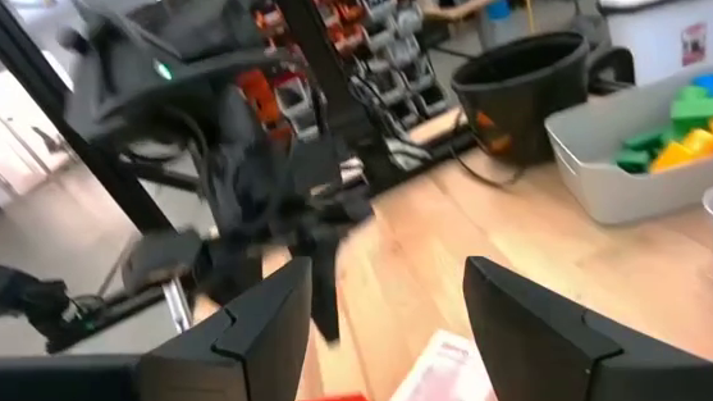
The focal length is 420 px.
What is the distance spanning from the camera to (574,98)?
0.522 m

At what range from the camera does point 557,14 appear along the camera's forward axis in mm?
3213

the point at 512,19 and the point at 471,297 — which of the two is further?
the point at 512,19

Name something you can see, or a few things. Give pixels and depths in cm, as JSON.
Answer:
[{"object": "card", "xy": [440, 379], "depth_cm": 34.8}]

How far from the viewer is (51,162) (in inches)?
180.49

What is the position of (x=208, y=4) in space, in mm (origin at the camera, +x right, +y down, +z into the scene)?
(-116, -153, 318)

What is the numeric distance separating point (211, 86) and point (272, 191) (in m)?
0.081

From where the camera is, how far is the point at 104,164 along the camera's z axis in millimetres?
569

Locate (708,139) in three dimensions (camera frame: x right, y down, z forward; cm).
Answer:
(34.1, -6.0, 40.5)

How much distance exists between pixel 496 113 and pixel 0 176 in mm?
5693

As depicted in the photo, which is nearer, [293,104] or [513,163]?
[513,163]

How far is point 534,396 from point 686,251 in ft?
1.324

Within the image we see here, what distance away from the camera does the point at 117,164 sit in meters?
0.575

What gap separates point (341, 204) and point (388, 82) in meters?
2.109

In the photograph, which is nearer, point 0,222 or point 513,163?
point 513,163

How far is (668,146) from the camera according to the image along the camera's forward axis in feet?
1.449

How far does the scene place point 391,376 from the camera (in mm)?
391

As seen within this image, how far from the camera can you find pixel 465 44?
13.931 feet
